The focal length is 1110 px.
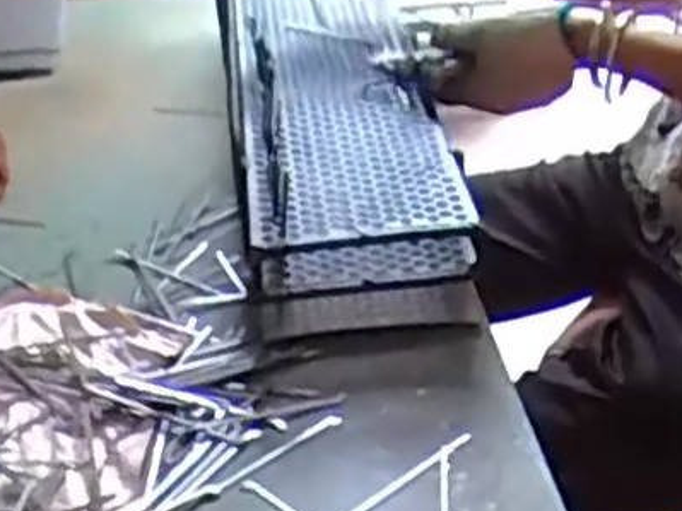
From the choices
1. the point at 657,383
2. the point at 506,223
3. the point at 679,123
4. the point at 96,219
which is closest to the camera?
the point at 657,383

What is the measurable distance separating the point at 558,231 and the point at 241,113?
338 mm

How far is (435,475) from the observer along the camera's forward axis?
652 millimetres

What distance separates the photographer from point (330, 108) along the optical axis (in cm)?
86.4

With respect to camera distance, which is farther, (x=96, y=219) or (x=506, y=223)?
(x=96, y=219)

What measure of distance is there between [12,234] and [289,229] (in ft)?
0.878

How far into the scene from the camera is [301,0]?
3.331 feet

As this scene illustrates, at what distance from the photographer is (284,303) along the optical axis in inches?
29.16

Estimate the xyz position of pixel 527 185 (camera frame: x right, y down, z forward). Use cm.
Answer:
(17.5, -6.6, 106.0)

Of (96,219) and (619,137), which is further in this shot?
(96,219)

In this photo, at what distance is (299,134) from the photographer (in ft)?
2.714

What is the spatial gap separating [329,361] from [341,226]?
0.090 metres

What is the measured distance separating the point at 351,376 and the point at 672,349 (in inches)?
10.31

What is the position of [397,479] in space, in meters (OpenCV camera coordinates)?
(0.033, 0.132, 0.657)

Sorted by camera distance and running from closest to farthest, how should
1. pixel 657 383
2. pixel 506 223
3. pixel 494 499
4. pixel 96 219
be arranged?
1. pixel 494 499
2. pixel 657 383
3. pixel 506 223
4. pixel 96 219

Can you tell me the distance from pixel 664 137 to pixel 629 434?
0.864 feet

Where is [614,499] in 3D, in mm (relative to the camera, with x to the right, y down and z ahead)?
(197, 176, 808)

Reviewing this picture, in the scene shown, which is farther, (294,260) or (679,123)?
(679,123)

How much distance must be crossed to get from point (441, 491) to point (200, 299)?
0.243 metres

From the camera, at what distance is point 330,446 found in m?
0.673

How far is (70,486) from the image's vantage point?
2.093 feet

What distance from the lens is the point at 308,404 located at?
0.695 metres

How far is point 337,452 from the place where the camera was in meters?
0.670
